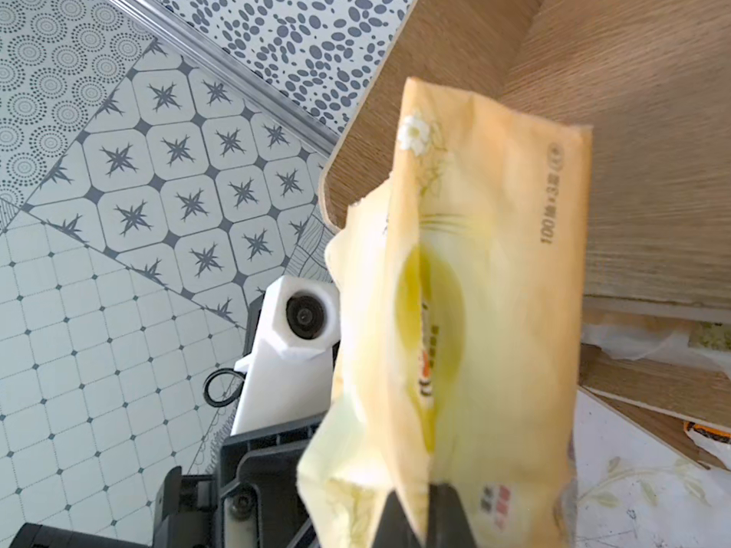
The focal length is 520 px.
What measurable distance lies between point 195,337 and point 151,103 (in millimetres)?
333

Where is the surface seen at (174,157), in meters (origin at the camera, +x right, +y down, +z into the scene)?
(-0.283, -0.168, 0.799)

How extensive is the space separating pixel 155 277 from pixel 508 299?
740mm

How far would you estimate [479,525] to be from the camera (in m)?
0.092

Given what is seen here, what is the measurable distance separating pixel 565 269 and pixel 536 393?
0.023m

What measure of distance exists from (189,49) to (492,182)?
2.745 ft

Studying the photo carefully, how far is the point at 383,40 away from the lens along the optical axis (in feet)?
2.232

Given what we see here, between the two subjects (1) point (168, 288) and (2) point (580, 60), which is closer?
(2) point (580, 60)

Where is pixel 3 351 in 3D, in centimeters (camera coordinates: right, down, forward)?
(-42.6, 8.1, 67.2)

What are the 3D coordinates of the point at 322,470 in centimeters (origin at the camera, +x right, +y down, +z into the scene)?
(-0.8, 3.5, 10.5)

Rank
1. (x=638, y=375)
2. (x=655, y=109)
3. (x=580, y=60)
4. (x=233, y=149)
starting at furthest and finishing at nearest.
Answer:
1. (x=233, y=149)
2. (x=638, y=375)
3. (x=580, y=60)
4. (x=655, y=109)

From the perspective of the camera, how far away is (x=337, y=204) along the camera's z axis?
28.2 centimetres

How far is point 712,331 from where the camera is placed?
246 millimetres

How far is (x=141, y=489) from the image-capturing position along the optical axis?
0.726 metres

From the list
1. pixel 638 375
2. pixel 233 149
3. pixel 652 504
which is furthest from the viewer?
pixel 233 149

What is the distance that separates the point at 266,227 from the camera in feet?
2.809

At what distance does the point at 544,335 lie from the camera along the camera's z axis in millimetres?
96

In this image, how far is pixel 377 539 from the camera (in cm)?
8.2

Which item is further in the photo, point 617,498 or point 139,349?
point 139,349

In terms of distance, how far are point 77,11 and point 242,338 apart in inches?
19.74

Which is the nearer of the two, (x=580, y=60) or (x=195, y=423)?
(x=580, y=60)

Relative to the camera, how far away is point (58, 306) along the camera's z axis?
2.310ft

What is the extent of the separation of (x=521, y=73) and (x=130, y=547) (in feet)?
1.027
